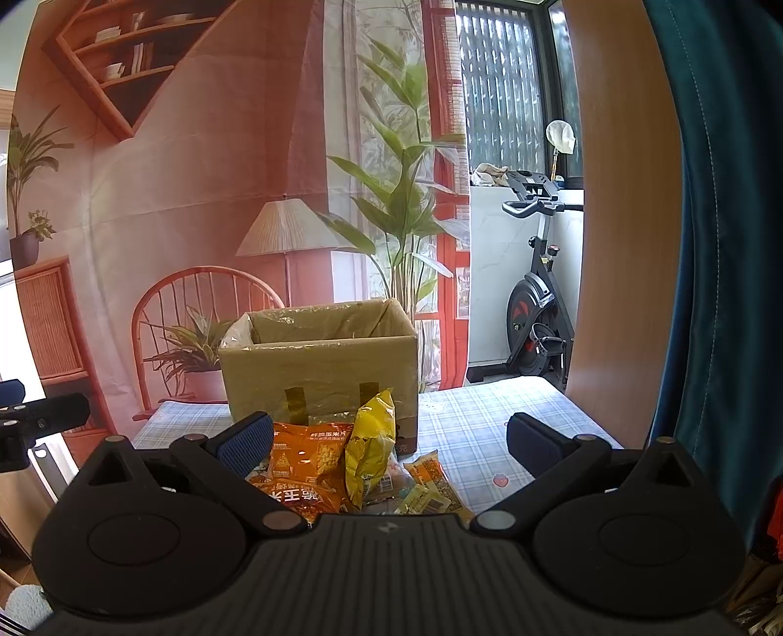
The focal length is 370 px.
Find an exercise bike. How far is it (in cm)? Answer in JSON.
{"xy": [539, 329], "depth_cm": 125.8}
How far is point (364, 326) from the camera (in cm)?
72.6
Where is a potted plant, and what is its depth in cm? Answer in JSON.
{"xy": [194, 361], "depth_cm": 80.5}
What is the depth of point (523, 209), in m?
1.277
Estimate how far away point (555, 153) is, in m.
1.757
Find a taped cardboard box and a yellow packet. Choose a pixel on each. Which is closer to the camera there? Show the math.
Taped cardboard box: pixel (303, 365), depth: about 52.3 cm
Yellow packet: pixel (371, 444), depth: about 44.1 cm
Depths: 44.1 < 52.3
Closer: yellow packet
